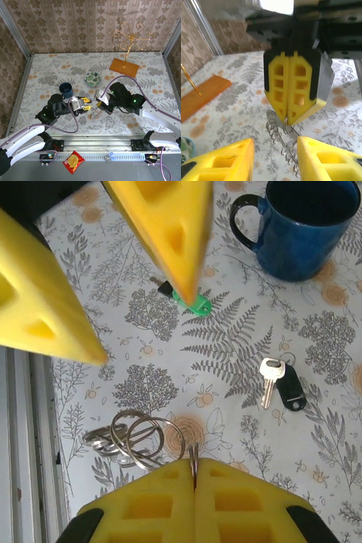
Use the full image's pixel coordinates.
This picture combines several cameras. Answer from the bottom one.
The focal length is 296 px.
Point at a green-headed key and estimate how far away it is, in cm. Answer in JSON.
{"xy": [199, 307], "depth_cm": 32.8}
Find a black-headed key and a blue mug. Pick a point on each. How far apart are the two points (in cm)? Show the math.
Black-headed key: pixel (285, 384), depth ≈ 28.8 cm
Blue mug: pixel (301, 225), depth ≈ 26.3 cm
Difference across the image ≈ 14.5 cm
Depth difference = 28.8 - 26.3 = 2.5 cm
Distance = sqrt(difference across the image^2 + depth difference^2) = sqrt(14.5^2 + 2.5^2) = 14.7 cm
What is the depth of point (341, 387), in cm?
28.9
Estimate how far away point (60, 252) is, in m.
0.371
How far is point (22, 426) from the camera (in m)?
0.284
